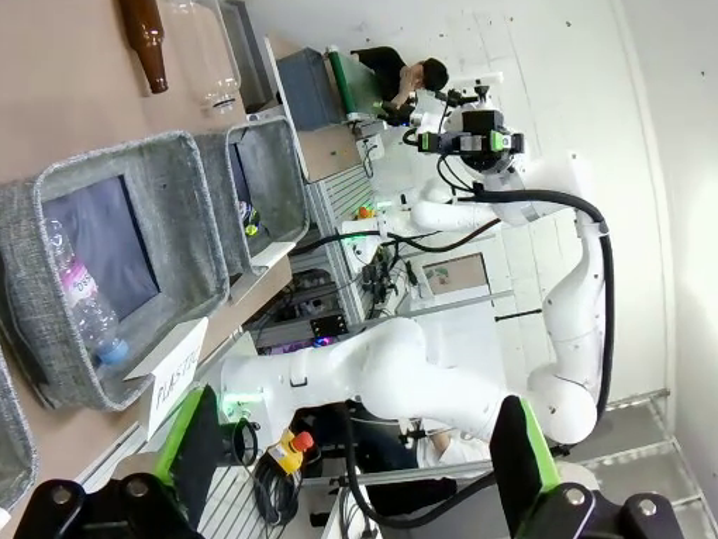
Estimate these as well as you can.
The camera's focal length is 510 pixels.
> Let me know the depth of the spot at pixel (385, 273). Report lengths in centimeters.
about 242.3 centimeters
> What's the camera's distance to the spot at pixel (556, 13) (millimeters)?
about 2925 millimeters
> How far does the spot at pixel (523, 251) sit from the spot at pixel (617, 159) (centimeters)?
about 91.2 centimeters
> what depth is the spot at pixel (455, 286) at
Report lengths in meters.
about 2.846 meters
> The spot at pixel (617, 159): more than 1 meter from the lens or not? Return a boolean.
true
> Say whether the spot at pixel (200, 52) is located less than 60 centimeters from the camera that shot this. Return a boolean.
false
